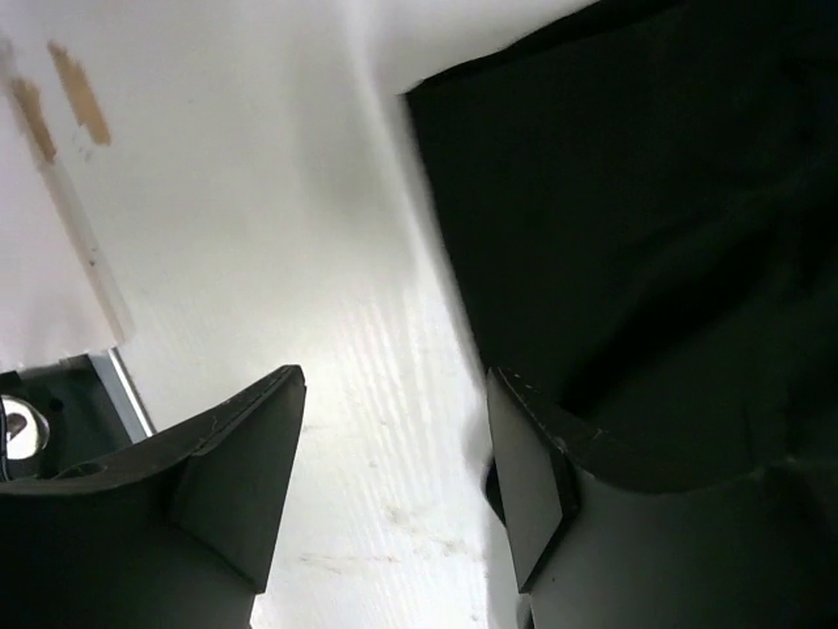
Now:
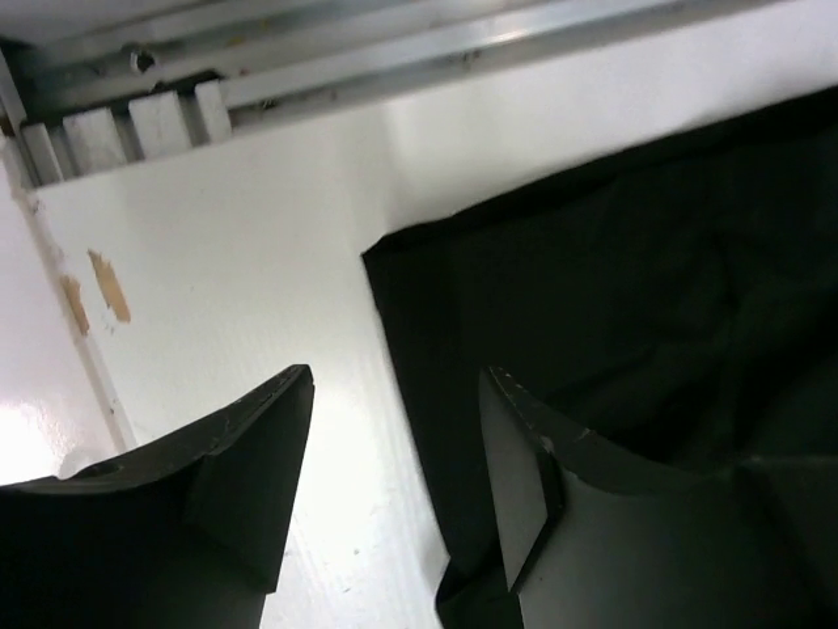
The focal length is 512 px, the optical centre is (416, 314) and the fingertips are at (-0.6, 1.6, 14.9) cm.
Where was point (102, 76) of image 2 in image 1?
out of view
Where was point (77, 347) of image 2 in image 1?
[43, 176]
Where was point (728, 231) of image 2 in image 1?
[812, 53]
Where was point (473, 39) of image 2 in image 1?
out of view
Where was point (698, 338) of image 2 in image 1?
[765, 182]
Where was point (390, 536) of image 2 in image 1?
[426, 402]
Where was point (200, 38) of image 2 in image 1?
out of view
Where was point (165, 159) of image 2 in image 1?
out of view
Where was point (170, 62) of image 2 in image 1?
out of view
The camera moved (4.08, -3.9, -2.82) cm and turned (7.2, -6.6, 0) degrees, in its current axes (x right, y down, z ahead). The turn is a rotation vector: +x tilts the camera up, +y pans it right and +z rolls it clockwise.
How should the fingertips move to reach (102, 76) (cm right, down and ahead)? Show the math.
Same point in image 1: out of view, so can't triangulate
Estimated depth ≈ 23.6 cm
Right of the camera = (x - centre x) · depth / focal length = (102 - 416) · 23.6 / 512 = -14.5 cm
Down from the camera = (y - centre y) · depth / focal length = (76 - 314) · 23.6 / 512 = -11.0 cm
From the fingertips = (right, down, depth) - fingertips = (-14.5, -11.0, 23.6) - (-0.6, 1.6, 14.9) = (-13.9, -12.6, 8.7) cm
Between the fingers? no
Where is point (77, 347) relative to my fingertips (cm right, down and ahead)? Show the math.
Same point in image 1: (43, 176)
Lens distortion: small
Corrected for the turn = (43, 176) rotated by (-7.2, 6.6, 0) degrees = (134, 250)
Shift in y = 250 - 347 = -97 px
Pixels from centre = 250 - 314 = -64 px
Depth = (focal length · move down - pixels from centre · move ahead) / shift = (512 · (-3.9) - (-64) · (-2.82)) / (-97) = (-1996.8 - 180.48) / (-97) = -2177.28 / (-97) = 22.4 cm
Right of the camera = (x - centre x) · depth / focal length = (77 - 416) · 22.4 / 512 = -14.8 cm
Down from the camera = (y - centre y) · depth / focal length = (347 - 314) · 22.4 / 512 = 1.4 cm
From the fingertips = (right, down, depth) - fingertips = (-14.8, 1.4, 22.4) - (-0.6, 1.6, 14.9) = (-14.2, -0.2, 7.5) cm
Between the fingers? no
